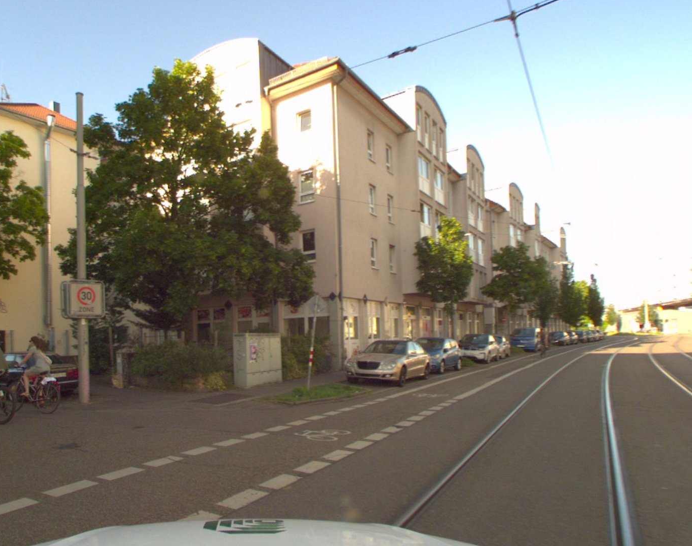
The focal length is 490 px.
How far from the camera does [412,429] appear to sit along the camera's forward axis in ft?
26.1

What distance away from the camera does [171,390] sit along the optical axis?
534 inches

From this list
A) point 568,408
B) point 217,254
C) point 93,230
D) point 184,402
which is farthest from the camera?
point 93,230

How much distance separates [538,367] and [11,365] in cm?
1946

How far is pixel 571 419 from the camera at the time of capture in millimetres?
9049

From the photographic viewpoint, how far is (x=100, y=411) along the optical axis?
10156 millimetres

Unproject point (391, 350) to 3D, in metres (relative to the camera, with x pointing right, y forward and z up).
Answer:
(1.54, 19.07, -2.92)

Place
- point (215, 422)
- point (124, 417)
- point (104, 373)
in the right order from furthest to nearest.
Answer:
1. point (104, 373)
2. point (124, 417)
3. point (215, 422)

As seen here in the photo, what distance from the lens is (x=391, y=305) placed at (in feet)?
91.1

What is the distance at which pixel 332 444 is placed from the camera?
6.78 m

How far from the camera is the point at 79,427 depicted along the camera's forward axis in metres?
7.84

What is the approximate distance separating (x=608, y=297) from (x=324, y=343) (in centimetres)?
7661

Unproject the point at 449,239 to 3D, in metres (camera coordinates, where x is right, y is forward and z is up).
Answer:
(4.97, 27.55, 1.62)

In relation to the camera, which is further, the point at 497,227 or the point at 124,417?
the point at 497,227

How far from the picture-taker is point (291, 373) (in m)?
17.4

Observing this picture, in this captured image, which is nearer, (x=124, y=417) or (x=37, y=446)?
(x=37, y=446)

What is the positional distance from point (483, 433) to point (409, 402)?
152 inches

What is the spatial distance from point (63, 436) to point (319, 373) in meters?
12.4

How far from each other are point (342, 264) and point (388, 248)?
18.9ft

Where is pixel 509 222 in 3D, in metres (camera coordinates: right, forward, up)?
(14.22, 50.71, 4.33)

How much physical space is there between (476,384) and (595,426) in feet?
24.7

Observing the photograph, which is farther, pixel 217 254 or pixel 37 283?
pixel 37 283

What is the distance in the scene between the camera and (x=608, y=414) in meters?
9.73
